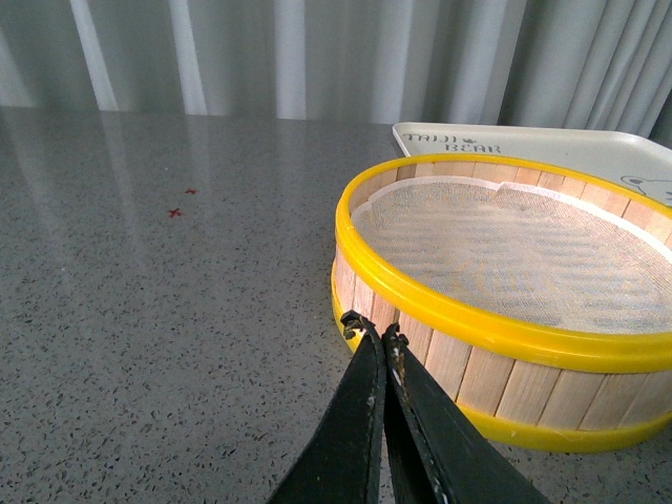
Of pixel (232, 377) and pixel (568, 385), the camera is farther from pixel (232, 377).
The z-distance from the camera to pixel (209, 416) is 202 mm.
Relative to the camera, pixel (428, 146) sits at a depth of 594 mm.
Seen from the camera, pixel (294, 408) lies at a depth of 207 mm.
The camera's distance to pixel (186, 142) comes out to 558 mm.
In the real scene, pixel (635, 285) and pixel (186, 142) are separated by 519 mm, point to point.
The range from the camera to pixel (635, 285) is 267 mm.
